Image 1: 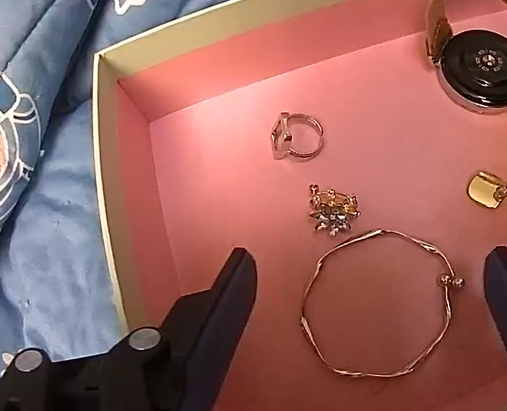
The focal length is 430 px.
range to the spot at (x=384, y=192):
15.1 cm
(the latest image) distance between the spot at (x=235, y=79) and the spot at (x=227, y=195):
4.8 cm
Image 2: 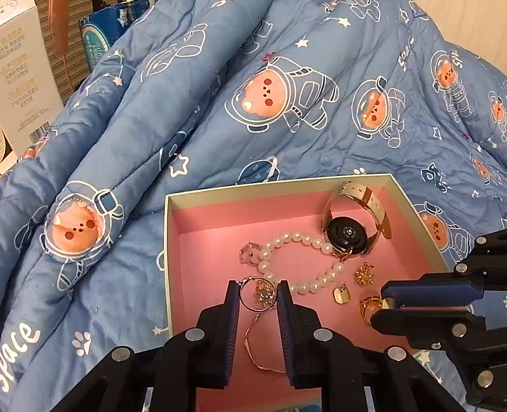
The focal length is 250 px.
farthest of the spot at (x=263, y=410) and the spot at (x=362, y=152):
the spot at (x=362, y=152)
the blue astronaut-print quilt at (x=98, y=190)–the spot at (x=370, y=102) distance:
29.5 cm
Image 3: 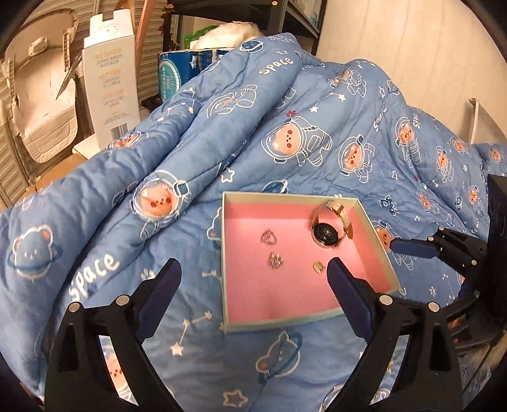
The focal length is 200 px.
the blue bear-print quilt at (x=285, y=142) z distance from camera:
27.2 cm
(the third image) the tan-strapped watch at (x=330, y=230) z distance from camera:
26.3 cm
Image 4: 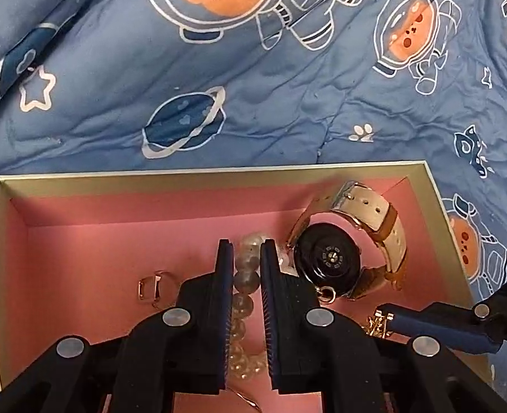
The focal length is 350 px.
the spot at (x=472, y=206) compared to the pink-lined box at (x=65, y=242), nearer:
the pink-lined box at (x=65, y=242)
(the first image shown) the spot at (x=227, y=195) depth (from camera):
16.4 cm
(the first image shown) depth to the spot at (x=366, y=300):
14.1 cm
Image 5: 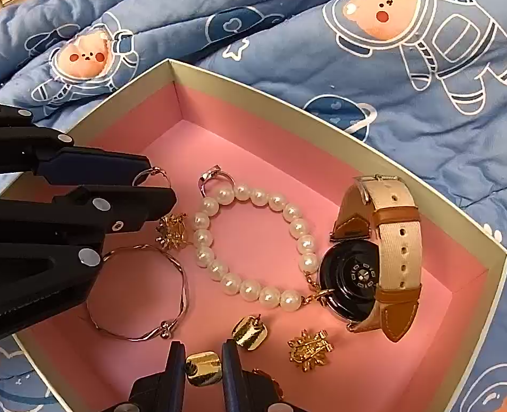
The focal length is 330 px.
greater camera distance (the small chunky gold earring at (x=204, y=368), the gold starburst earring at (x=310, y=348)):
the gold starburst earring
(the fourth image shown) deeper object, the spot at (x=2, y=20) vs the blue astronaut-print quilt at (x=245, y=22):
the blue astronaut-print quilt at (x=245, y=22)
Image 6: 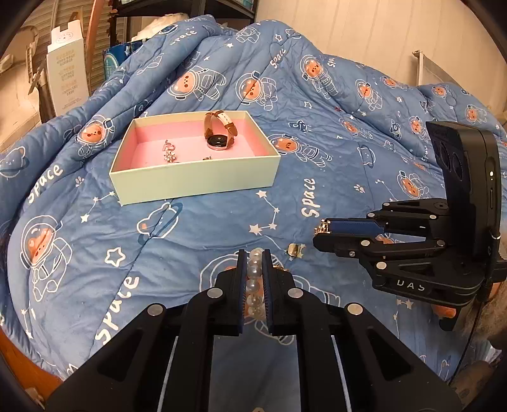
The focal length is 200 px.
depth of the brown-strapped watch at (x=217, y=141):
30.5 cm
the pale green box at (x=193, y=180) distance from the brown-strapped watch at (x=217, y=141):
12.1 cm
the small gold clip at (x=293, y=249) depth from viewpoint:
19.5 cm
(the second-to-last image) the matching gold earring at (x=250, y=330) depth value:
13.3 cm
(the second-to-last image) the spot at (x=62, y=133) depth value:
12.7 cm
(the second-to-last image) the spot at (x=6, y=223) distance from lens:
7.1 cm
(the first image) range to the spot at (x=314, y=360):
13.8 cm
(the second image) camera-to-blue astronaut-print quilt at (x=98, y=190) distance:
16.1 cm
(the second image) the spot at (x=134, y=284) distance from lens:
16.5 cm
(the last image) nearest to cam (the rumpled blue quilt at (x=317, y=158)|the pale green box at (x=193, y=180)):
the pale green box
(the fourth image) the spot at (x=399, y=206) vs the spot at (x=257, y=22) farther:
the spot at (x=399, y=206)
